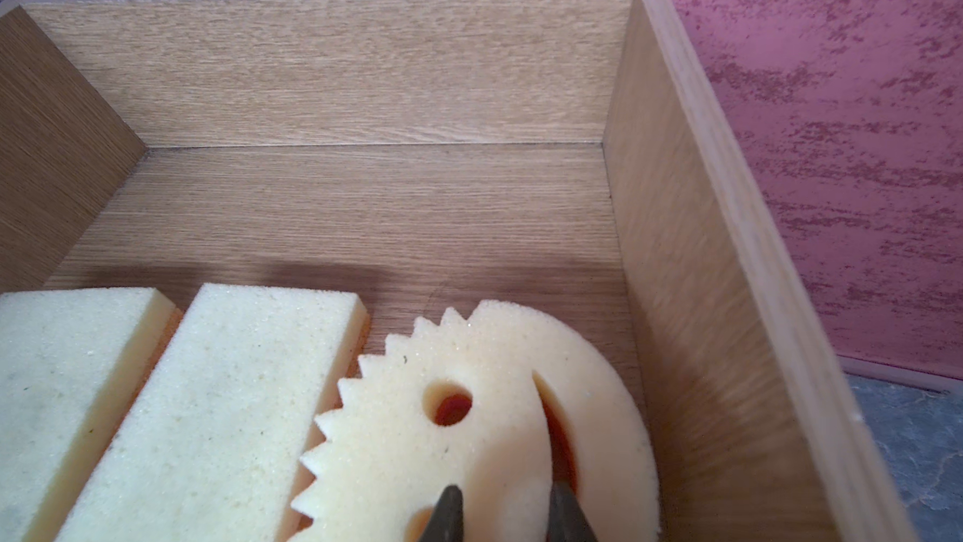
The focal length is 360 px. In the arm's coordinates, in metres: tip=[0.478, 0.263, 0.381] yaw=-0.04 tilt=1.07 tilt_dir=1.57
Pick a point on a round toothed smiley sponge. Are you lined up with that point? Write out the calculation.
Round toothed smiley sponge: at (416, 434)
Spot straight below the gripper: (496, 508)
Gap right in the picture ≈ -0.023 m
Gap up in the picture ≈ 0.018 m
Picture right, in the arm's axes = (cos(yaw), sin(yaw)) = (cos(-0.04), sin(-0.04)) = (0.999, -0.040)
Picture up, in the arm's axes = (-sin(yaw), cos(yaw)) = (0.040, 0.999)
Move = gap right · picture right + gap up · picture up = -0.023 · (0.999, -0.040) + 0.018 · (0.040, 0.999) = (-0.022, 0.019) m
Target = tip + move = (0.478, 0.263) + (-0.022, 0.019) = (0.456, 0.282) m
Distance to move = √((-0.022)² + 0.019²) = 0.029 m
Lined up (within 0.02 m)? 0.029 ≥ 0.02, so no
